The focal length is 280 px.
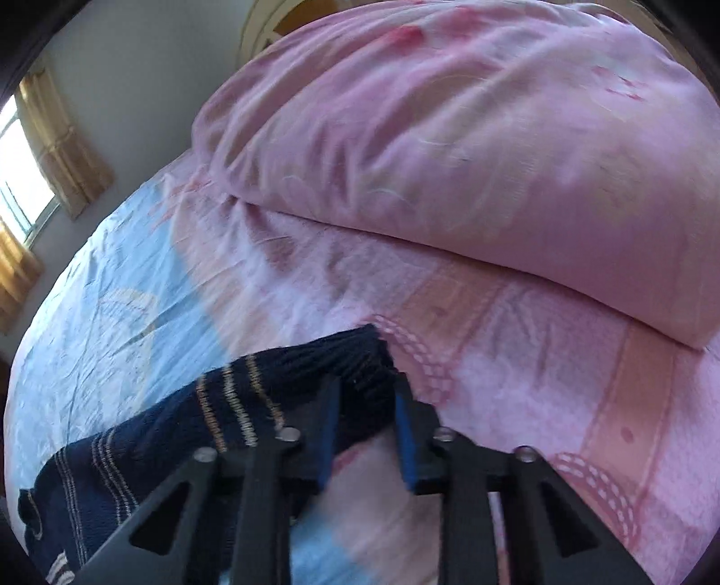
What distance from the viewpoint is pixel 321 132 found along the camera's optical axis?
13.7 centimetres

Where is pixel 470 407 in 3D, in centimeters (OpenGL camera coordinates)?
(4.6, -4.2, -10.6)

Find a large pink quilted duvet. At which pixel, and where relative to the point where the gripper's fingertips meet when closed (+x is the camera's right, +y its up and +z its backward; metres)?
[472,148], offset (0.046, 0.106, 0.031)

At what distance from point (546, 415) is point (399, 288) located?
0.103 metres

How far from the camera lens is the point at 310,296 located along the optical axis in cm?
17.4

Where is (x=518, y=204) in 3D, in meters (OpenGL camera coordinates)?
(0.068, 0.046, -0.100)

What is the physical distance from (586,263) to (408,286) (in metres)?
0.099

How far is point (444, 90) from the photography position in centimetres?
9.8

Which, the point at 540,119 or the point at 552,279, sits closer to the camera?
the point at 540,119

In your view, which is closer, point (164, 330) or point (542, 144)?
point (542, 144)

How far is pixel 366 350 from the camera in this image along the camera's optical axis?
125mm

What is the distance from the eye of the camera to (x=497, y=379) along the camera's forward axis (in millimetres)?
110

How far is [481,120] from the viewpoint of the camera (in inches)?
3.63

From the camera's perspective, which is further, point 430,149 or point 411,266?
point 411,266

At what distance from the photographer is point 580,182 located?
0.252 ft

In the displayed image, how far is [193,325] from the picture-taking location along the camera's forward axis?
7.43 inches

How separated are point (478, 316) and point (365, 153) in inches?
4.02

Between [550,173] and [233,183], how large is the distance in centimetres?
23.3
